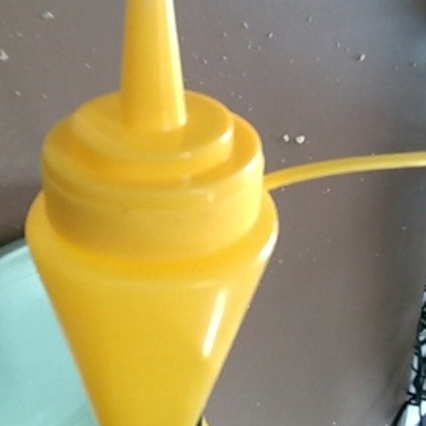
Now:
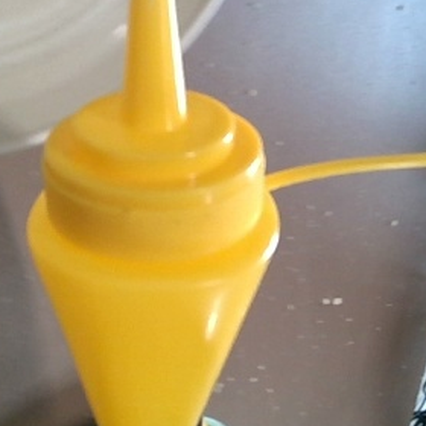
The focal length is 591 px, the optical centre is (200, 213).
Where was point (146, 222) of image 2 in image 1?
moved
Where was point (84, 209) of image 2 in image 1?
moved
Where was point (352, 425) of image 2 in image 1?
[347, 283]
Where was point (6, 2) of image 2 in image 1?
out of view
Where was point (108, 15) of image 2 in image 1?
out of view
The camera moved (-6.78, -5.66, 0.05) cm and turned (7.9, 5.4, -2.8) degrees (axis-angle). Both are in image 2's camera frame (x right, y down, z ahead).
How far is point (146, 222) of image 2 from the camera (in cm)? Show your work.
In image 1: it moved, so can't triangulate
Depth by eye: about 9.6 cm
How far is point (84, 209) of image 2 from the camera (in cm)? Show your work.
In image 1: it moved, so can't triangulate
Depth by eye: about 9.6 cm
